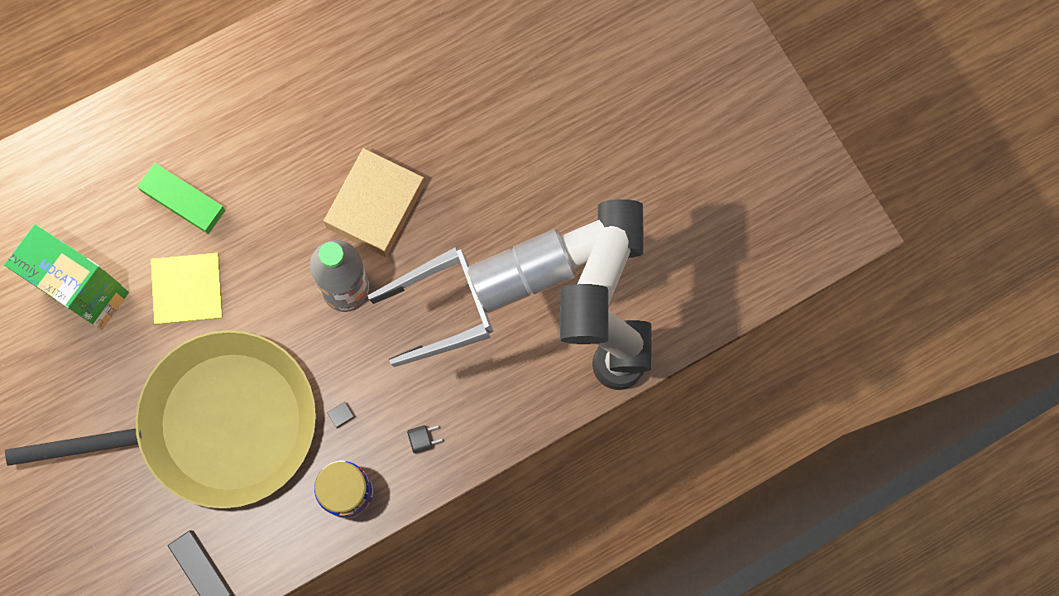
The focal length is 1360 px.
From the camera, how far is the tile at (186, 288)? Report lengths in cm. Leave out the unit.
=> 190
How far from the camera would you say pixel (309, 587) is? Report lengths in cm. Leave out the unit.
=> 262
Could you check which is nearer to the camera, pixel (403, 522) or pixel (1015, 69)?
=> pixel (403, 522)
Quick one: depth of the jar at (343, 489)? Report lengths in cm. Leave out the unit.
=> 175
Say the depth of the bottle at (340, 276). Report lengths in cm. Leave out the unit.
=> 174
